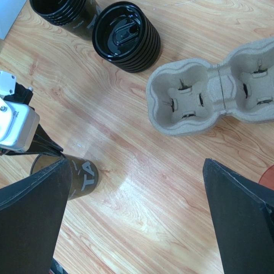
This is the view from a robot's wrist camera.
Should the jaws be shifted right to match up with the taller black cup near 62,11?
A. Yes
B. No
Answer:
B. No
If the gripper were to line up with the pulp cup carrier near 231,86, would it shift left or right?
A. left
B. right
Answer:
B. right
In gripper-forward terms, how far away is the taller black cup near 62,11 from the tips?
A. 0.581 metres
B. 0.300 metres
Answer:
B. 0.300 metres
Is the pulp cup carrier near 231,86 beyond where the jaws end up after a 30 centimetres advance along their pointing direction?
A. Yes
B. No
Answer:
B. No
